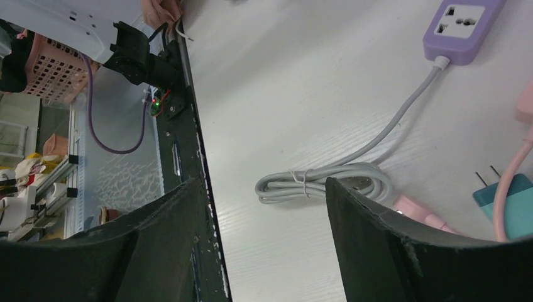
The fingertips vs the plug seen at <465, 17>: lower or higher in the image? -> Lower
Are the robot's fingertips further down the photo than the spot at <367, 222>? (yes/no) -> No
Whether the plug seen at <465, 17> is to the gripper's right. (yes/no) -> Yes
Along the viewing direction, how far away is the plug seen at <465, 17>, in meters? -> 0.275 m
